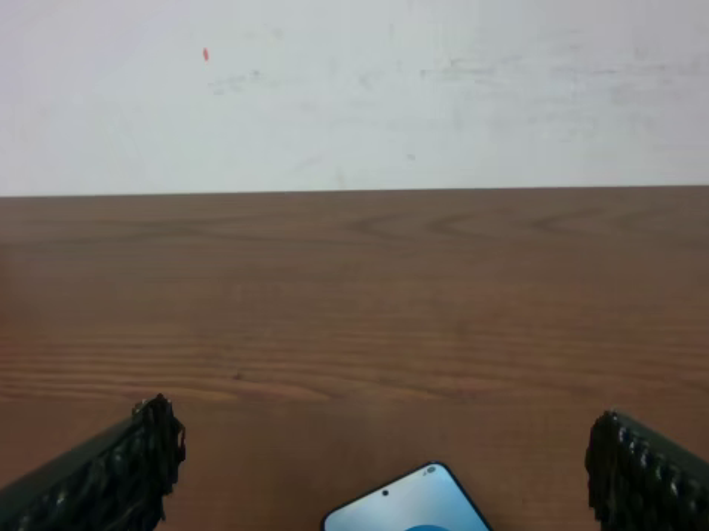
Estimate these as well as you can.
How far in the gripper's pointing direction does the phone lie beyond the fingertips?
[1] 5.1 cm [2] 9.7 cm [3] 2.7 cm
2
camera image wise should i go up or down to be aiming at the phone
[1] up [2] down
2
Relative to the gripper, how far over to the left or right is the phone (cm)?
Right: 2.0 cm.
